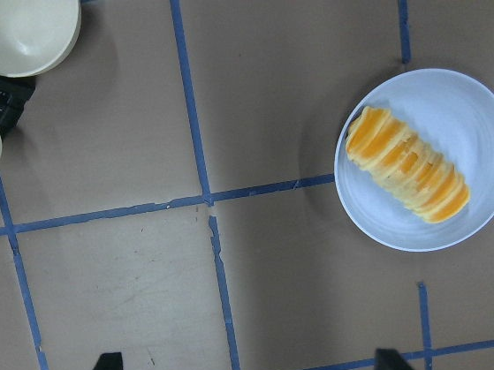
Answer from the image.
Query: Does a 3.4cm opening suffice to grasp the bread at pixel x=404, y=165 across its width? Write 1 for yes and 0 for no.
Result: 0
